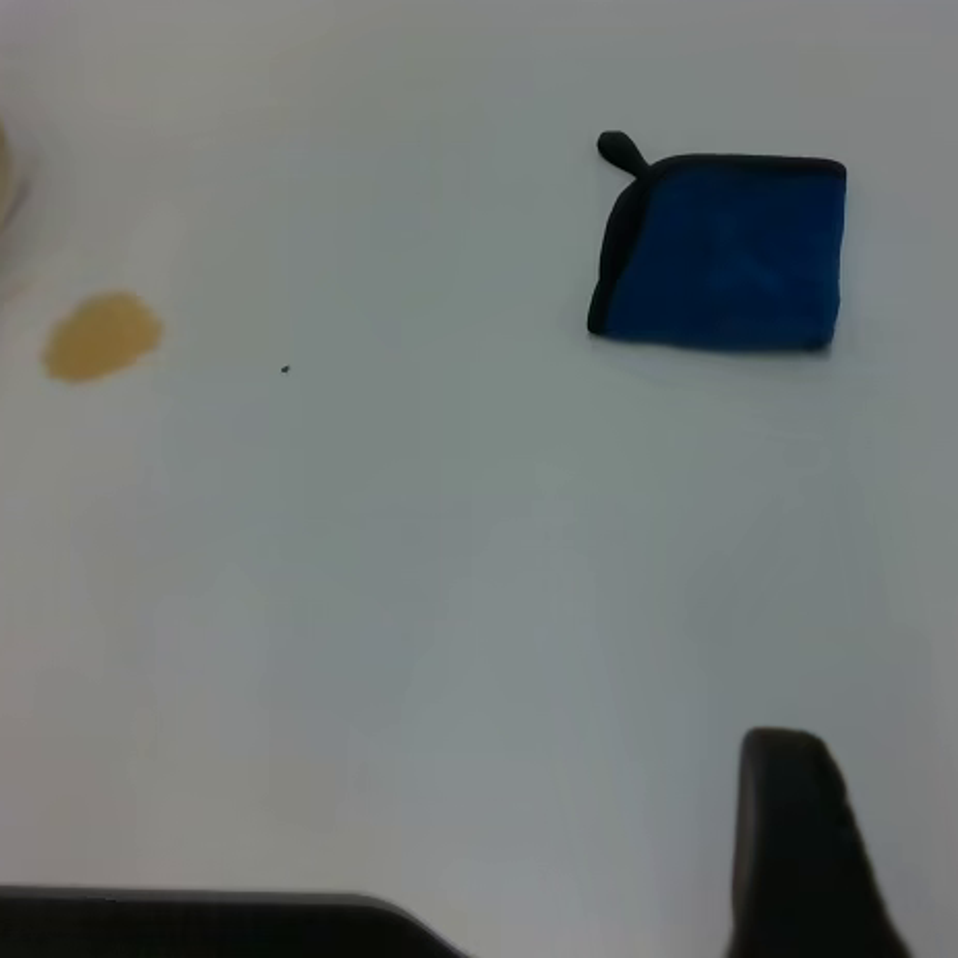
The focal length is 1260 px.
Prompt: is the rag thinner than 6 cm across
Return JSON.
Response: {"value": false}

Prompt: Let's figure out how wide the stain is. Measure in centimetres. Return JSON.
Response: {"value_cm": 5.7}

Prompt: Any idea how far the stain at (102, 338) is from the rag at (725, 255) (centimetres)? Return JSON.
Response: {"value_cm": 30.3}

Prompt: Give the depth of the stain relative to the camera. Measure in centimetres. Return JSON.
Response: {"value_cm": 61.7}

